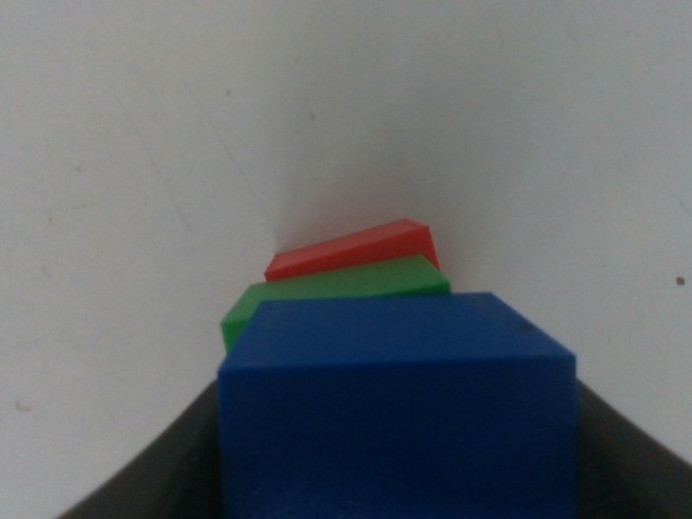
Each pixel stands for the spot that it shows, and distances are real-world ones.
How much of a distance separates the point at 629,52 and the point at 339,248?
0.13m

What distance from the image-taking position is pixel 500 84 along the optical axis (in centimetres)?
23.0

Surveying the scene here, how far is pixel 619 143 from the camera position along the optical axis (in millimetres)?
235

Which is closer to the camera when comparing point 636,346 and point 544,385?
point 544,385

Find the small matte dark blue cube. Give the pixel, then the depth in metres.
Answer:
(398, 404), 0.094 metres

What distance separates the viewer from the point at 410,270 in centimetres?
18.9

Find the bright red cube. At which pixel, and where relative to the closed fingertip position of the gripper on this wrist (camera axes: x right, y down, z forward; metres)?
(349, 251), offset (-0.007, -0.034, 0.094)

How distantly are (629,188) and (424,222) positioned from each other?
77 millimetres

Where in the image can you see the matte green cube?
(330, 294)

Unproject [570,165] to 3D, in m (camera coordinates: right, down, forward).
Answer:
(0.081, -0.034, 0.235)

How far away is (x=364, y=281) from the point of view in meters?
0.18

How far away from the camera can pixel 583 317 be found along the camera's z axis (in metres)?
0.24

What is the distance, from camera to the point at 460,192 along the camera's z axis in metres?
0.23

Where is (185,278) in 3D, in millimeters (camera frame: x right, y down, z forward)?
(-56, 7, 232)

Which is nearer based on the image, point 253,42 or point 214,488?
point 214,488

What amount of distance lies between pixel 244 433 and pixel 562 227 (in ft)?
0.58

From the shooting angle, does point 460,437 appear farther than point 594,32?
No

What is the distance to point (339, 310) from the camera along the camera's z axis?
5.37 inches

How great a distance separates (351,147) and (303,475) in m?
0.15

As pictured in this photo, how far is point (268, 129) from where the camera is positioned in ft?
0.75
